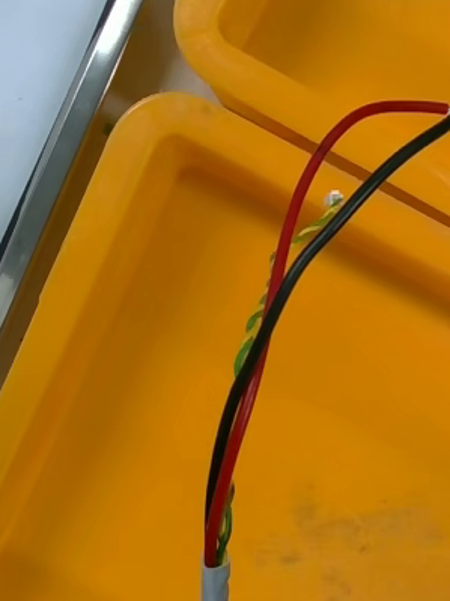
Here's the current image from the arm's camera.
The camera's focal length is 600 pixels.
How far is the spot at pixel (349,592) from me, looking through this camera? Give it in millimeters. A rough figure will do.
308 mm.
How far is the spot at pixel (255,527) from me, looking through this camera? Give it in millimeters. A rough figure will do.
305 mm.
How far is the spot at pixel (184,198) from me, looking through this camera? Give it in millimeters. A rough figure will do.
284 mm.
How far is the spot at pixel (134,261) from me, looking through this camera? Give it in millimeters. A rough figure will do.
285 mm.
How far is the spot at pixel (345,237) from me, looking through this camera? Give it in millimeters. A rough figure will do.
257 mm.
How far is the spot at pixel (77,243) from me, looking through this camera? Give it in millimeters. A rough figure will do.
223 mm.
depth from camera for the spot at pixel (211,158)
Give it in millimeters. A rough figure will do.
229 mm.
